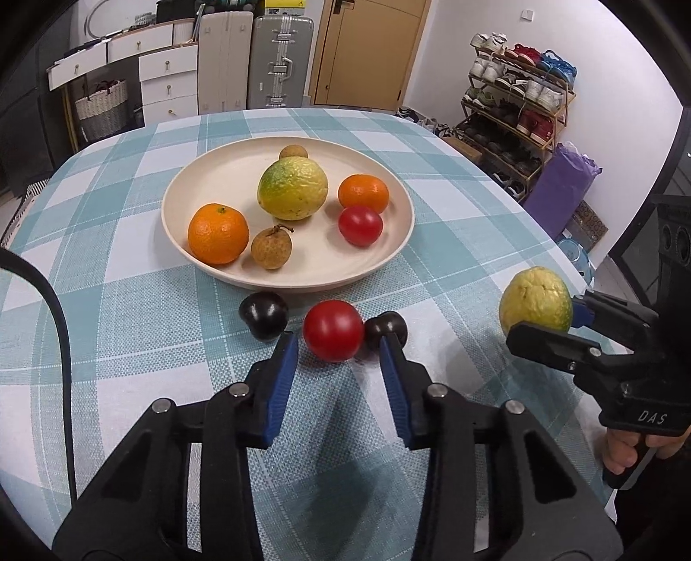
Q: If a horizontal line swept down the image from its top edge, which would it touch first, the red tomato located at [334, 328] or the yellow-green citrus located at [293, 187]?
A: the yellow-green citrus
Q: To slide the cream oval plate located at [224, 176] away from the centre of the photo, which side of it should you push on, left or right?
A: right
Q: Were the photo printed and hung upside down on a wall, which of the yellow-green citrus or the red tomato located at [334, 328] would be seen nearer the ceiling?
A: the red tomato
